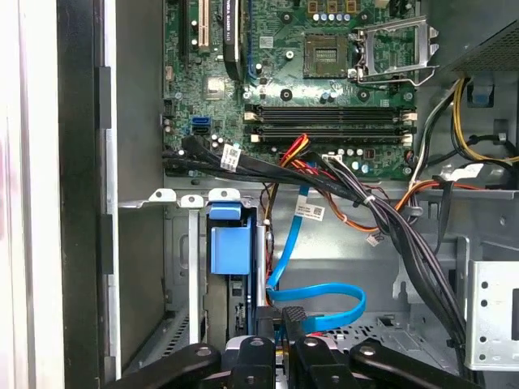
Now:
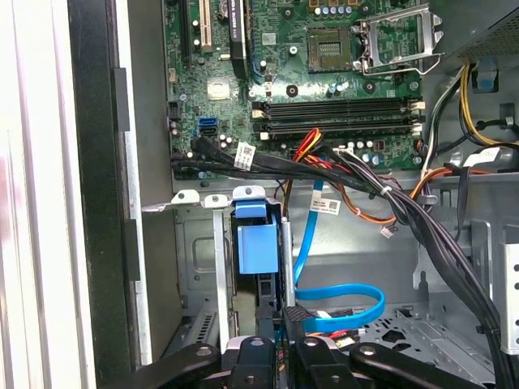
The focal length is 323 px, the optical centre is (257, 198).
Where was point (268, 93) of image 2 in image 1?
[262, 96]
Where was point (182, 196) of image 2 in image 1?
[159, 194]
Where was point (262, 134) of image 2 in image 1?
[253, 137]
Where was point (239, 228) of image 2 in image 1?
[213, 228]
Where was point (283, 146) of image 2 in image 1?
[273, 149]
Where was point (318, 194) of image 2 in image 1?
[303, 200]
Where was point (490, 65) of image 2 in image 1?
[486, 80]
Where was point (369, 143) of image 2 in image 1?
[359, 151]
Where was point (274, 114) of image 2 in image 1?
[267, 117]
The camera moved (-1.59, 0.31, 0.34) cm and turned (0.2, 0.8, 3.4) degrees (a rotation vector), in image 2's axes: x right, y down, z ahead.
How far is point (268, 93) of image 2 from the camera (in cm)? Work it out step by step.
In image 1: (262, 96)
Lens distortion: small
With the camera's turn undone = (262, 96) rotated by (-0.2, -0.8, -3.4) degrees = (251, 97)
Disparity in x = 251 - 268 = -17 px
Pixels from centre = 251 - 257 = -6 px
Depth = (focal length * move right - pixels from centre * move ahead) / disparity = (323 * (-1.59) - (-6) * 0.34) / (-17) = (-513.57 - (-2.04)) / (-17) = -511.53 / (-17) = 30.1 cm
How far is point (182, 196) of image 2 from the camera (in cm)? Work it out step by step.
In image 1: (159, 194)
Lens distortion: small
With the camera's turn undone = (159, 194) rotated by (-0.2, -0.8, -3.4) degrees = (154, 201)
Disparity in x = 154 - 182 = -28 px
Pixels from centre = 154 - 257 = -103 px
Depth = (focal length * move right - pixels from centre * move ahead) / disparity = (323 * (-1.59) - (-103) * 0.34) / (-28) = (-513.57 - (-35.02)) / (-28) = -478.55 / (-28) = 17.1 cm
